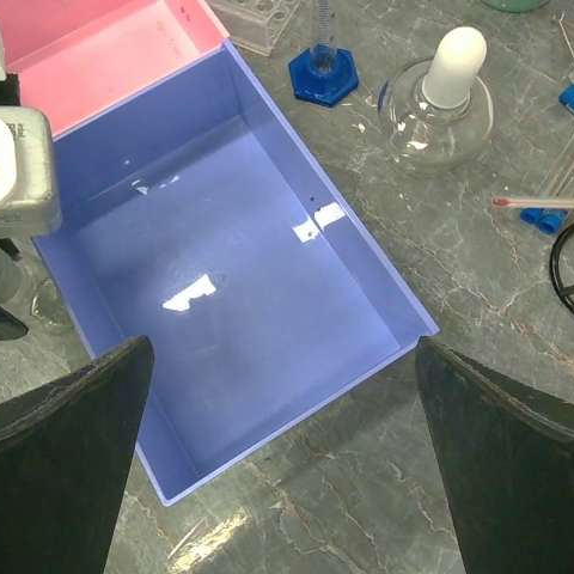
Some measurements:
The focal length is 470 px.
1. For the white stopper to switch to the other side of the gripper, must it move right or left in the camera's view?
left
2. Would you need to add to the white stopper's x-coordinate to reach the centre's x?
no
